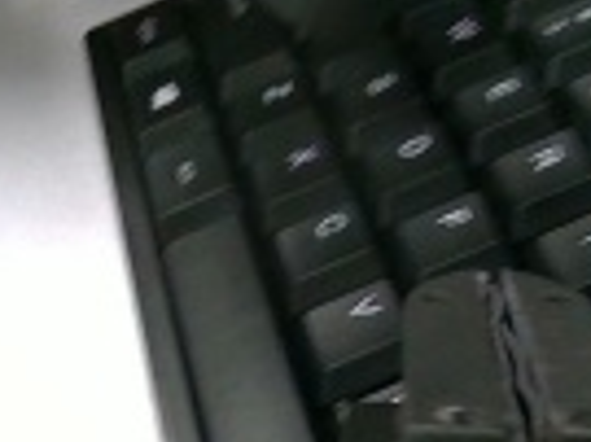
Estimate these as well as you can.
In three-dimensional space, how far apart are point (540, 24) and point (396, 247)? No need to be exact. That's roughly 55 millimeters.
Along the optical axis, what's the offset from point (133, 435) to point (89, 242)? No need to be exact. It's 34 millimeters farther away.
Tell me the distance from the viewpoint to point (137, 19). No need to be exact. 224 millimeters.
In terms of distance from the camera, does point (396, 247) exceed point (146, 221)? no
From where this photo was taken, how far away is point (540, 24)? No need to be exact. Looks like 179 millimeters.
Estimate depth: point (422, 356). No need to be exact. Looks like 78 millimeters.
